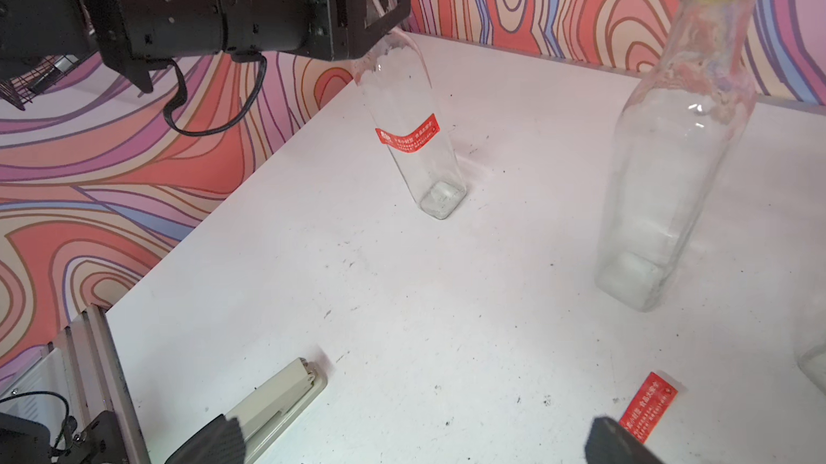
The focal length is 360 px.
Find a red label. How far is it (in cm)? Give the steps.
Location: (408, 144)
Endpoints: (383, 143), (440, 129)
Size in pixels = √((440 − 383)² + (143 − 129)²) = 59 px
Actual size ≈ 6.3 cm
Distance = focal length × actual size ÷ size in pixels = 360 × 6.3 ÷ 59 = 38.4 cm
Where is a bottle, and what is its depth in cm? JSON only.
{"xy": [685, 115], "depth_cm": 18.6}
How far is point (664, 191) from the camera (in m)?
0.220
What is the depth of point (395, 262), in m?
0.443
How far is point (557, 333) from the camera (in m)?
0.340
